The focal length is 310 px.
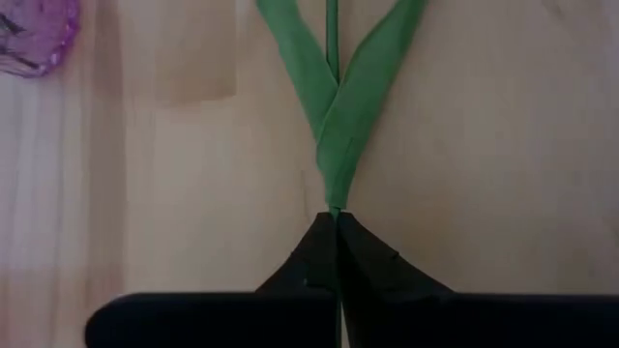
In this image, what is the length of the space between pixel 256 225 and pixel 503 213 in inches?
3.55

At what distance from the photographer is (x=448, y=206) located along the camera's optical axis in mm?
106

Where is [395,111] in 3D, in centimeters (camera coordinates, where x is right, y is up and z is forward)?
(3.1, 2.4, 11.5)

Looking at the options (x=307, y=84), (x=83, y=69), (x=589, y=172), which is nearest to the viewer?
(x=589, y=172)

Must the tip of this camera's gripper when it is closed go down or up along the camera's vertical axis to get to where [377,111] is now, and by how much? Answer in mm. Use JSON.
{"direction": "up", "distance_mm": 43}

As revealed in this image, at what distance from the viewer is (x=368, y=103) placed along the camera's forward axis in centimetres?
11.7

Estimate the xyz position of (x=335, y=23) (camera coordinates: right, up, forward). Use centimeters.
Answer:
(0.9, 6.1, 12.5)

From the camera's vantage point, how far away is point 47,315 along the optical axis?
168 millimetres

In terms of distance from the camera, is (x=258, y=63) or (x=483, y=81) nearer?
(x=483, y=81)

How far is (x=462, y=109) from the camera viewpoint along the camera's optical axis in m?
0.107

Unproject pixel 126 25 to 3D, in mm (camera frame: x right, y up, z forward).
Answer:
(-98, 80, 164)

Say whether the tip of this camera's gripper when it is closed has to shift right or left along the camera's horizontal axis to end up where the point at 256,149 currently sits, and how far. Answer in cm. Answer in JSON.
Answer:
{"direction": "left", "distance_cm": 3.3}

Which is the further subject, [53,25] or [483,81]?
[53,25]

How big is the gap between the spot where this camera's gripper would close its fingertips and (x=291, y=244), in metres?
0.024

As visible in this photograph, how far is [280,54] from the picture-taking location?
0.132 m

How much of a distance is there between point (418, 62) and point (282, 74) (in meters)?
0.054

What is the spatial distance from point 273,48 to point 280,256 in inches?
3.43

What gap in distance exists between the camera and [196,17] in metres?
0.148

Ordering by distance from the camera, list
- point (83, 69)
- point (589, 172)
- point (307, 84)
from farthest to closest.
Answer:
1. point (83, 69)
2. point (307, 84)
3. point (589, 172)

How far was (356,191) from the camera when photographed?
0.117 m

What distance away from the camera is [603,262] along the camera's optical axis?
0.091 metres

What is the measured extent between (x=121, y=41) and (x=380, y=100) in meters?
0.142

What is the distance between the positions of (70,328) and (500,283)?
0.202 metres

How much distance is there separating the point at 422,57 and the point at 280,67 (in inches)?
2.23

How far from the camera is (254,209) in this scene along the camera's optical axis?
0.131 meters

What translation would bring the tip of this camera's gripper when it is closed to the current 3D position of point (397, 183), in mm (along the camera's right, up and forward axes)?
(21, 17, 3)

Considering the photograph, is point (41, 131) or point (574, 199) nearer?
point (574, 199)
